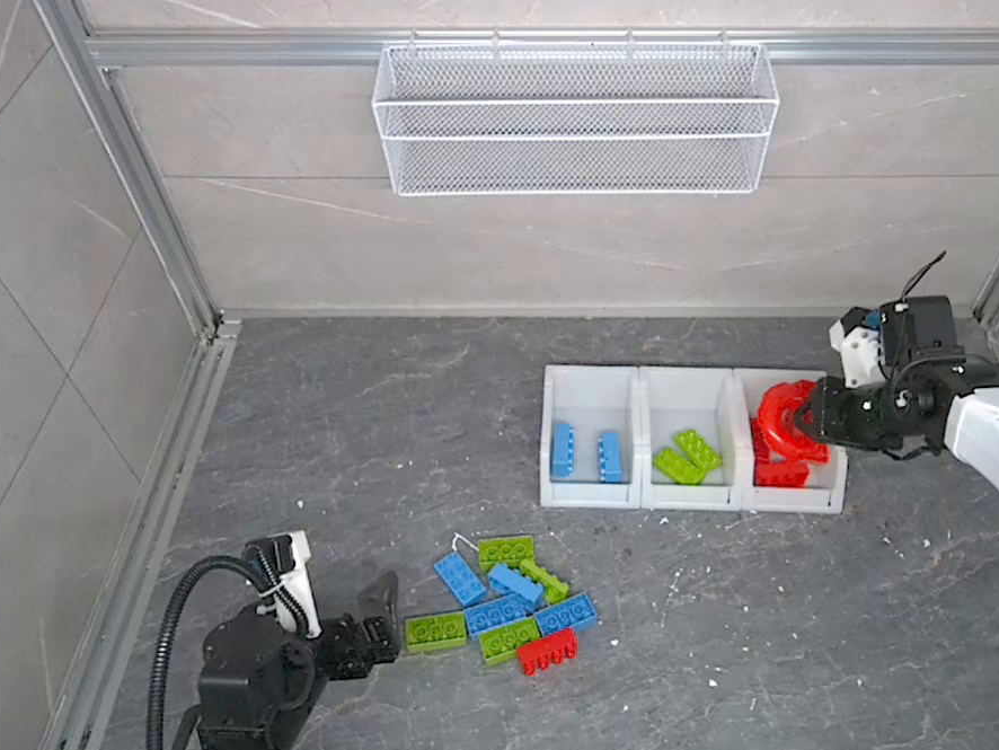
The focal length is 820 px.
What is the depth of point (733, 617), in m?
0.93
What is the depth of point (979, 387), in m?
0.67
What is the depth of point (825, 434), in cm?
83.6
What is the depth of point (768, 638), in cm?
91.6
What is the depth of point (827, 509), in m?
1.00
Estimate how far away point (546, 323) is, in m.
1.23
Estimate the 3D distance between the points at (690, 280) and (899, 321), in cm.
48.3
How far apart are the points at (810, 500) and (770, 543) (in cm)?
7.0
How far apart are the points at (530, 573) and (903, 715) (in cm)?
42.5
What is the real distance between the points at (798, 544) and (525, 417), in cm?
38.7
